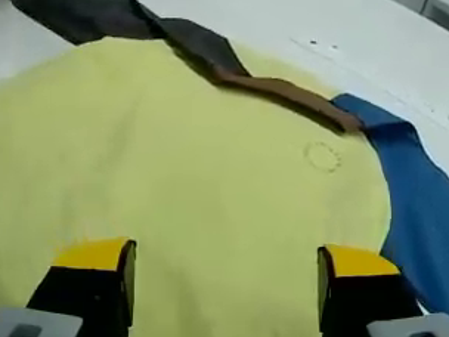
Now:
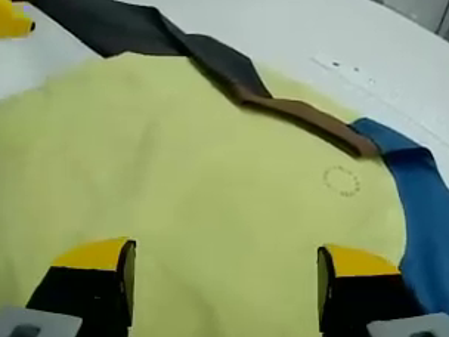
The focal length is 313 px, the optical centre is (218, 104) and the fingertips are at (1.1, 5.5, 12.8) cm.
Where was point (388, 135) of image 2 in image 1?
[370, 110]
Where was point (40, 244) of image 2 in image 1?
[24, 231]
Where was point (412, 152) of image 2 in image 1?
[395, 127]
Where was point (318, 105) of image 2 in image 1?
[298, 82]
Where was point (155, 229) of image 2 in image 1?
[139, 215]
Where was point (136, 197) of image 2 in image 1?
[118, 181]
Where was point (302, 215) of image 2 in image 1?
[283, 193]
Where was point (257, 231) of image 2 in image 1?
[238, 210]
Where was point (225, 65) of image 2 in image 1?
[202, 47]
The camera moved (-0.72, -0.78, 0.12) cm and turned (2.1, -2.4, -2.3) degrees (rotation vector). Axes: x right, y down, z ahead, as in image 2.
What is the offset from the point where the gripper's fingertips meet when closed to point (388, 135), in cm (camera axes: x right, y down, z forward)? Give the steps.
Same point in image 1: (370, 110)
Lens distortion: too large to triangulate
Depth ≈ 27.2 cm
Right of the camera ≈ 16.6 cm
Down from the camera ≈ 3.1 cm
Offset = (right, down, depth) − fingertips = (16.6, 3.1, 27.2) − (1.1, 5.5, 12.8) = (15.5, -2.4, 14.4) cm
Would closing now pinch that exact spot? no
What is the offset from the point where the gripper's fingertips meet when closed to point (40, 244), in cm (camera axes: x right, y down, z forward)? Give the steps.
Same point in image 1: (24, 231)
Lens distortion: too large to triangulate
Depth ≈ 15.1 cm
Right of the camera ≈ -10.6 cm
Down from the camera ≈ 8.4 cm
Offset = (right, down, depth) − fingertips = (-10.6, 8.4, 15.1) − (1.1, 5.5, 12.8) = (-11.7, 2.9, 2.3) cm
Would closing now pinch that exact spot? no
